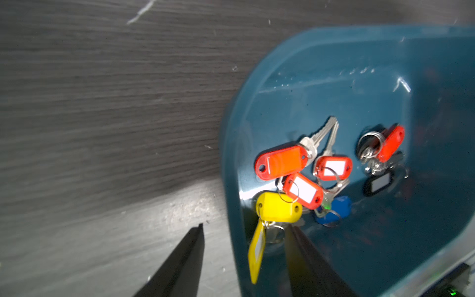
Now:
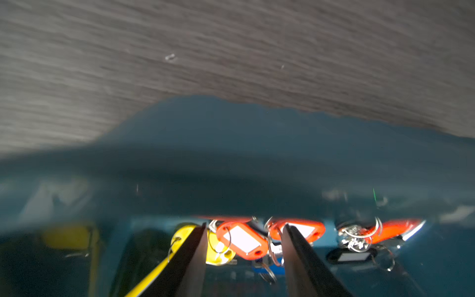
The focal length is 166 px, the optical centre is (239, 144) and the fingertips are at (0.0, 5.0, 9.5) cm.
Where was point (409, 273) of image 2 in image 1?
[423, 173]
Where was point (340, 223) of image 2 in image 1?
[358, 151]
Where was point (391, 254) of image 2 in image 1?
[402, 165]
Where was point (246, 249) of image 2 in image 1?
[308, 199]
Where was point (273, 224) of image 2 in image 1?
[319, 166]
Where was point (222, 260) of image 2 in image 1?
[295, 217]
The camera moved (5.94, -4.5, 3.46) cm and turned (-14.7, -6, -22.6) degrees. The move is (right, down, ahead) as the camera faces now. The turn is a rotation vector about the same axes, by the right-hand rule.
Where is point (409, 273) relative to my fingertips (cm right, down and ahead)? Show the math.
In image 1: (423, 173)
Lens distortion: small, but non-square pixels can throw off triangulation
Depth ~ 14.1 cm
Right of the camera ~ 14.4 cm
Down from the camera ~ 10.3 cm
From the fingertips = (right, down, depth) - fingertips = (14.4, 10.3, 14.1) - (0.0, 5.0, 9.5) = (14.4, 5.3, 4.6) cm
Would closing now pinch that exact spot? no
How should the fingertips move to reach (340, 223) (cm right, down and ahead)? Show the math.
In image 1: (358, 151)
Lens distortion: small
With the camera's turn undone = (358, 151) rotated by (14.7, 6, 22.6) degrees = (380, 160)
Disparity in y = 160 - 223 = -63 px
Pixels from centre = 160 - 144 = 16 px
Depth = (focal length * move down - pixels from centre * move ahead) / disparity = (166 * (-4.5) - 16 * 3.46) / (-63) = (-747 - 55.36) / (-63) = -802.36 / (-63) = 12.7 cm
Right of the camera ~ 7.7 cm
Down from the camera ~ 5.7 cm
From the fingertips = (right, down, depth) - fingertips = (7.7, 5.7, 12.7) - (0.0, 5.0, 9.5) = (7.7, 0.7, 3.2) cm
Would closing now pinch that exact spot? no
